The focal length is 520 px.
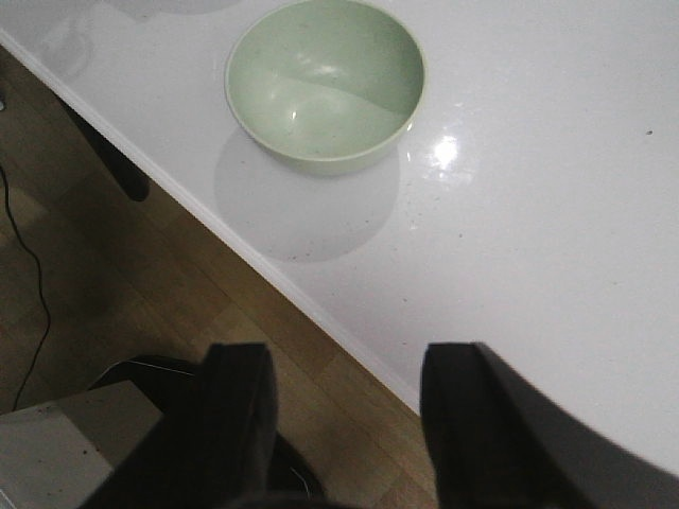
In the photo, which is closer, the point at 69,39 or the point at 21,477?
the point at 69,39

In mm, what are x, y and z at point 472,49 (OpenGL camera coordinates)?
(110, 156, -425)

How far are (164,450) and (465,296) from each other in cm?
28.8

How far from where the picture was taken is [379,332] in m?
0.337

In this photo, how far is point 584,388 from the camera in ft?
1.059

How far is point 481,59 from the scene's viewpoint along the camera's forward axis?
42.1 centimetres

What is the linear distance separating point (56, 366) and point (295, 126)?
0.977 meters

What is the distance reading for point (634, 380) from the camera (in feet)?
1.064

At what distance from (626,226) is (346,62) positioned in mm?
230

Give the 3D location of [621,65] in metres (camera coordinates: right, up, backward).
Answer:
(0.226, 0.140, -0.417)

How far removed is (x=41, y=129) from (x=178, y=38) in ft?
3.542

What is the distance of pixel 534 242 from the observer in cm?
36.0

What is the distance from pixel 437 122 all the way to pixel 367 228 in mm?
104

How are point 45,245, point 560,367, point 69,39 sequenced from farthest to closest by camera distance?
1. point 45,245
2. point 69,39
3. point 560,367

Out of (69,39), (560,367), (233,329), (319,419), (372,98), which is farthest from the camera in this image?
(233,329)

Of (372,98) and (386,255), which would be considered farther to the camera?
(372,98)

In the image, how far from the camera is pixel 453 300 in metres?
0.345

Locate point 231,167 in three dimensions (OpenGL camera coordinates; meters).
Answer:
(-0.077, 0.056, -0.386)

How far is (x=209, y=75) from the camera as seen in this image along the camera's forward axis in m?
0.418

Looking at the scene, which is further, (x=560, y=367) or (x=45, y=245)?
(x=45, y=245)

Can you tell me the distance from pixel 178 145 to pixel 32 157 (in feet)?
3.619

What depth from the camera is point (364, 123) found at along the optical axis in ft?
1.274

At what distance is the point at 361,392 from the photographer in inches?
41.91
